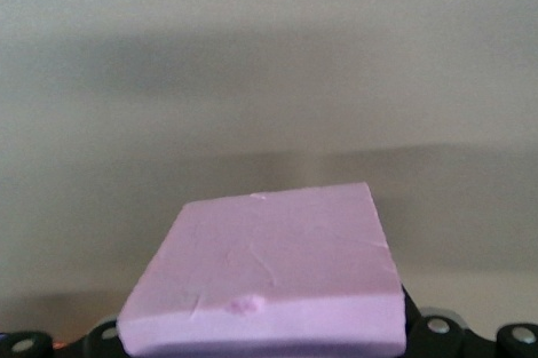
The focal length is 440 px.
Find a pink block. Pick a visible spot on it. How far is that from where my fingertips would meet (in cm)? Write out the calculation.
Where the fingertips would meet: pixel (287, 276), depth ≈ 16.4 cm
Pink block: pixel (266, 289), depth ≈ 9.3 cm
Forward = object depth − fingertip depth = 9.3 − 16.4 = -7.1 cm
Right of the fingertips ≈ 0.0 cm
Down from the fingertips ≈ -2.3 cm
Distance = √(forward² + right² + down²) = √((-7.1)² + 0.0² + (-2.3)²) = 7.5 cm
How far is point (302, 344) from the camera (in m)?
0.09
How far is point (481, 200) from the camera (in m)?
0.21
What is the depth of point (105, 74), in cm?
21.0
